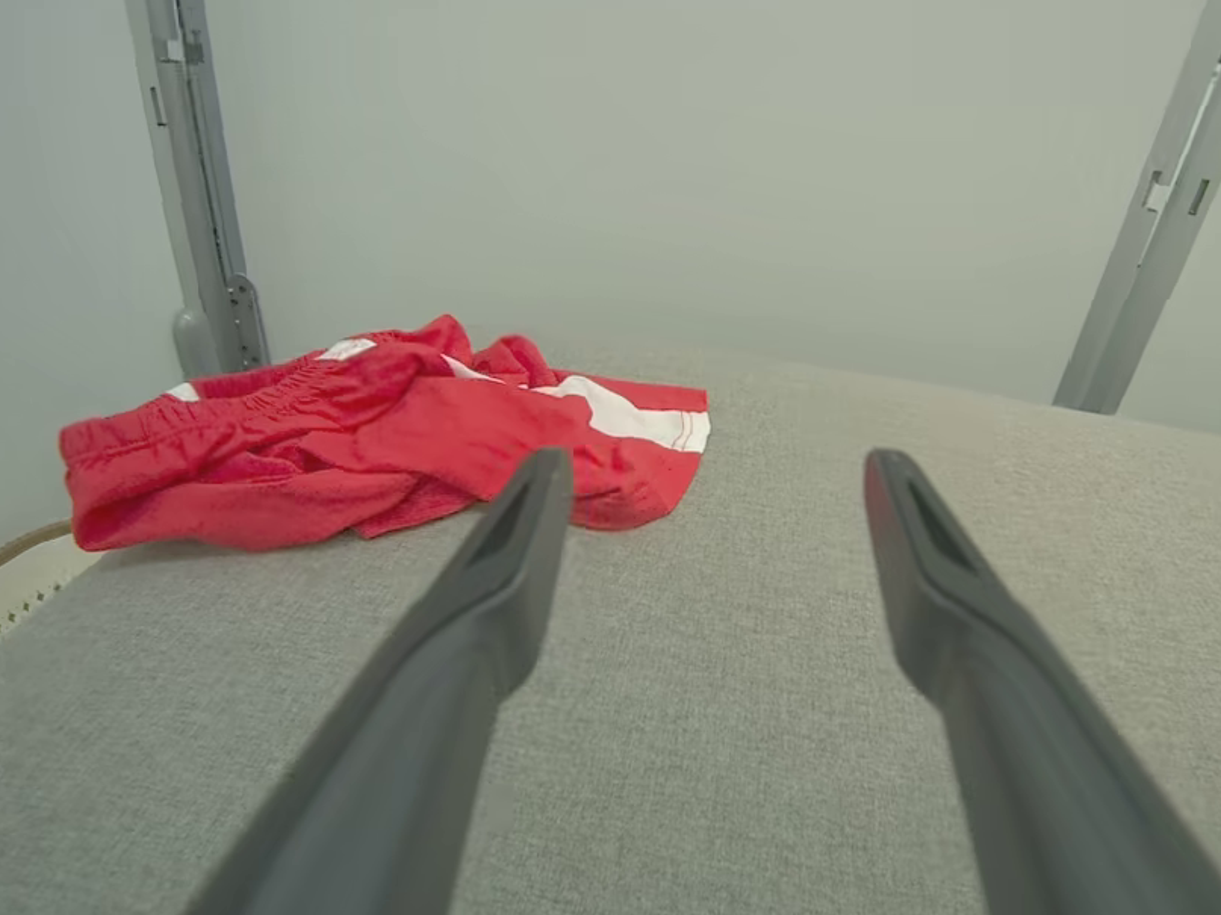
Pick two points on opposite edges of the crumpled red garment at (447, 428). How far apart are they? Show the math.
Actual size ≈ 30.5 cm
Edges: (59, 449), (709, 414)
Size in the image = √((709 - 59)² + (449 - 414)²) = 651 px
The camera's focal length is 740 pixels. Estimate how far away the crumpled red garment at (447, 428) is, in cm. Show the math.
Distance from the camera = focal length × actual size / size in the image = 740 × 30.5 / 651 = 34.7 cm
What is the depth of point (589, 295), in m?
0.836
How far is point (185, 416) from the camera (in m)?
0.326
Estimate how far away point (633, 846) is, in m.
0.221
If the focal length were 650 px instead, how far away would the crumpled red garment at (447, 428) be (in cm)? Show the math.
Distance from the camera = focal length × actual size / size in the image = 650 × 30.5 / 651 = 30.5 cm
